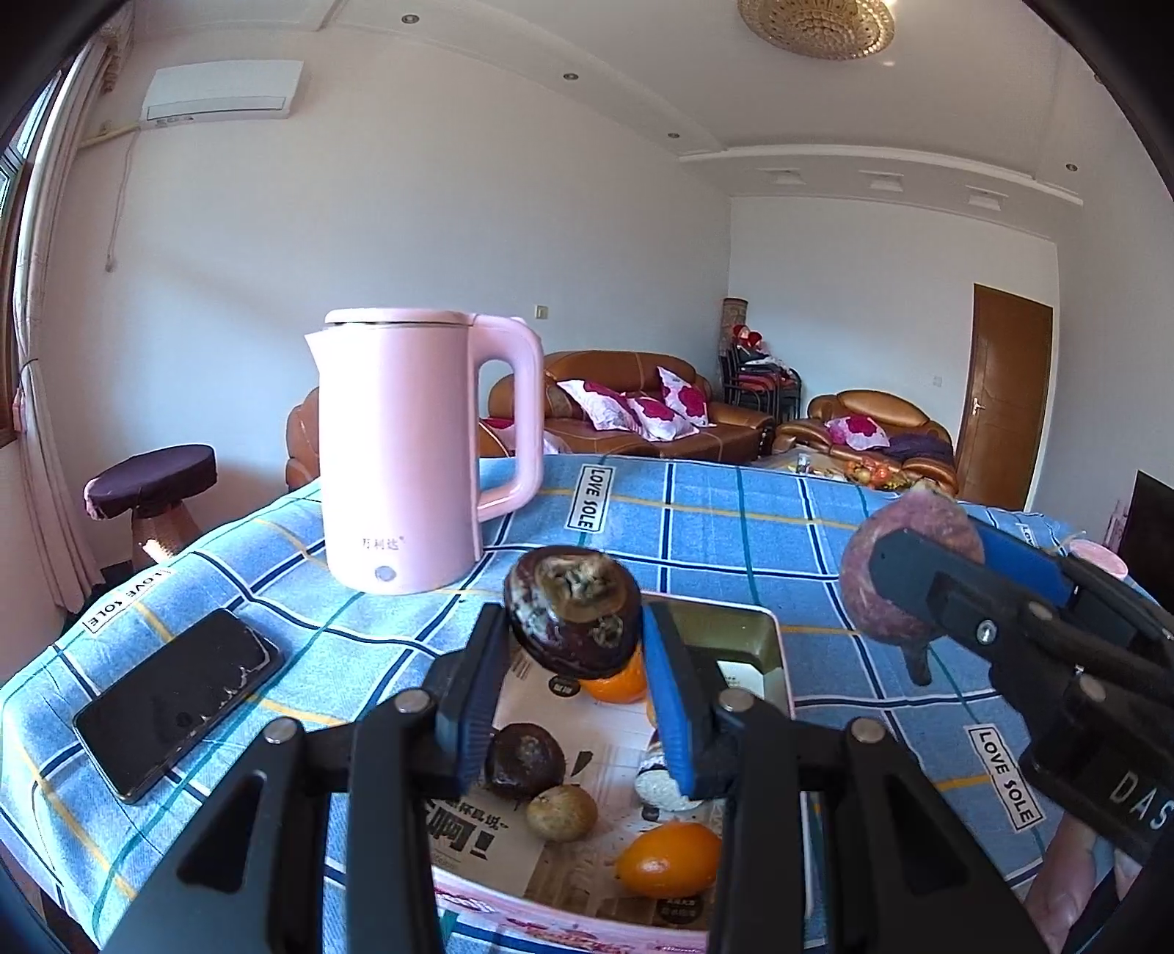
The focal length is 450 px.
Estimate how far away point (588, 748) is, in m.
0.204
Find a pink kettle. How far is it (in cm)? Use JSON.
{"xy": [405, 505], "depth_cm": 31.5}
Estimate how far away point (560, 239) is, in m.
2.617
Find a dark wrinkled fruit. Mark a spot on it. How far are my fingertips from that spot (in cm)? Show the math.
Where the fingertips would meet: pixel (573, 619), depth ~ 13.1 cm
Dark wrinkled fruit: pixel (572, 604), depth ~ 11.2 cm
Forward = object depth - fingertip depth = 11.2 - 13.1 = -1.9 cm
Right of the fingertips ~ 0.0 cm
Down from the fingertips ~ -0.9 cm
Total distance = sqrt(forward**2 + right**2 + down**2) = sqrt((-1.9)**2 + 0.0**2 + (-0.9)**2) = 2.1 cm
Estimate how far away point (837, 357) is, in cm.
358.0
